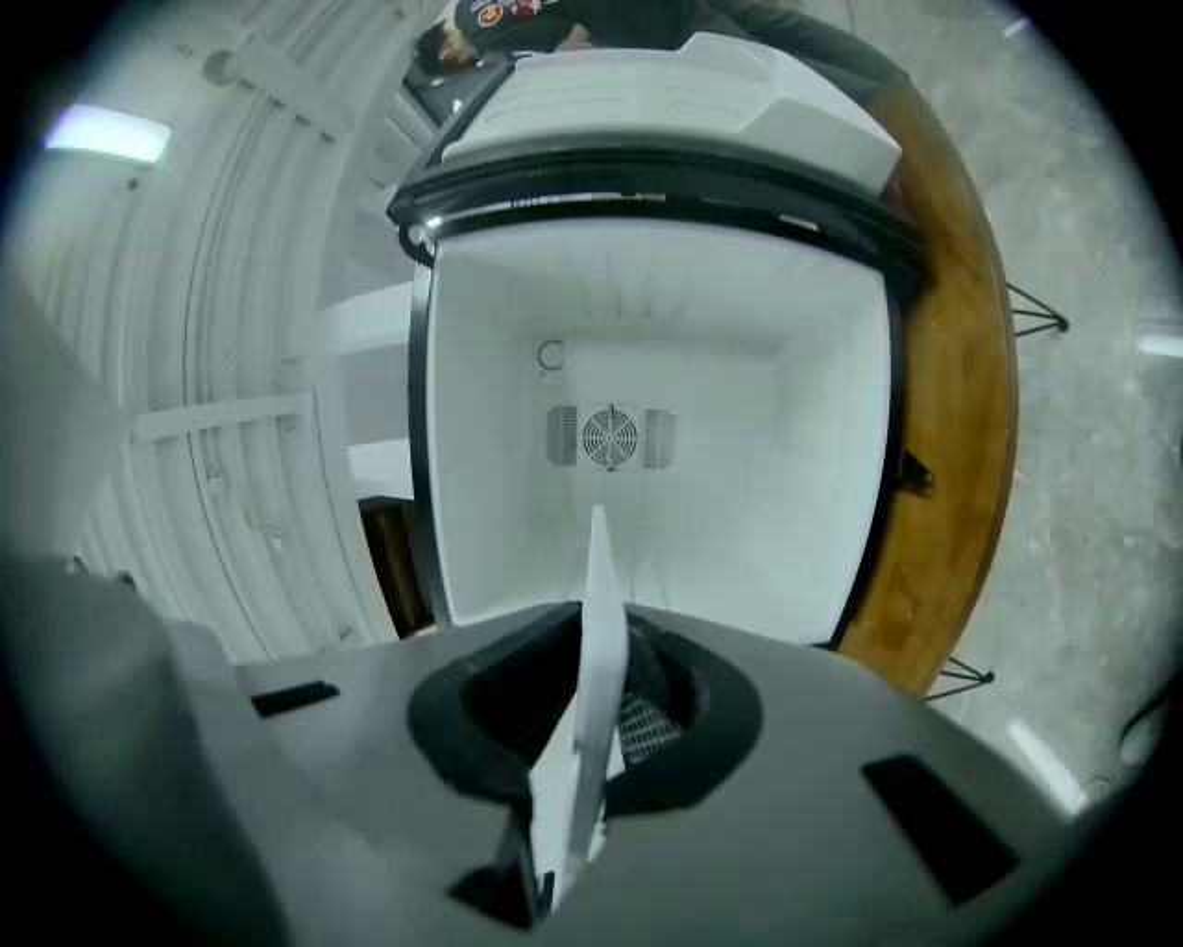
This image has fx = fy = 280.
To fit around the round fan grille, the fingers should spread 8.5 cm.
